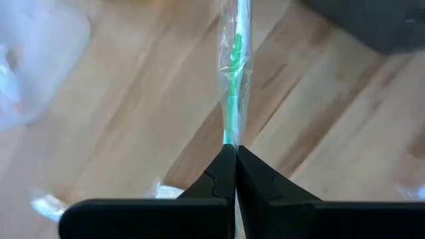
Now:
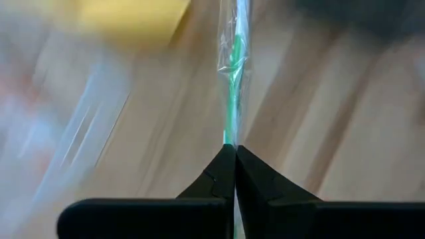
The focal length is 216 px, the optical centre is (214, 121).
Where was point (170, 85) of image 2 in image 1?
[133, 43]
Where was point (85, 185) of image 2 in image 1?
[32, 130]
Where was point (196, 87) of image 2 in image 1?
[161, 51]
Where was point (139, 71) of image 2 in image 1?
[103, 20]
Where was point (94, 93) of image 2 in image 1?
[52, 35]
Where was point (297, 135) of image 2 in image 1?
[261, 131]
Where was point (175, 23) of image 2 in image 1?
out of view
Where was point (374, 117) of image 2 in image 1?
[358, 133]
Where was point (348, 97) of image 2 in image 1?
[333, 102]
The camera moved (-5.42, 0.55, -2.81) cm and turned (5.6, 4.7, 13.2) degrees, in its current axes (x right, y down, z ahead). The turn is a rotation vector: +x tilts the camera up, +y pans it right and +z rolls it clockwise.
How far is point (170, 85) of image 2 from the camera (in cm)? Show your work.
In image 1: (133, 43)
Lens distortion: small
Without the rotation = (133, 43) rotated by (-5.6, -4.7, -13.2) degrees = (101, 86)
Disparity in x = 101 - 170 = -69 px
Pixels from centre = 101 - 214 = -113 px
Depth = (focal length * move right - pixels from centre * move ahead) / disparity = (216 * (-5.42) - (-113) * (-2.81)) / (-69) = (-1170.72 - 317.53) / (-69) = -1488.25 / (-69) = 21.6 cm
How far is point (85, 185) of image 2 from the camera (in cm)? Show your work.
In image 1: (32, 130)
Lens distortion: small
Without the rotation = (32, 130) rotated by (-5.6, -4.7, -13.2) degrees = (6, 200)
Disparity in x = 6 - 85 = -79 px
Pixels from centre = 6 - 214 = -208 px
Depth = (focal length * move right - pixels from centre * move ahead) / disparity = (216 * (-5.42) - (-208) * (-2.81)) / (-79) = (-1170.72 - 584.48) / (-79) = -1755.2 / (-79) = 22.2 cm
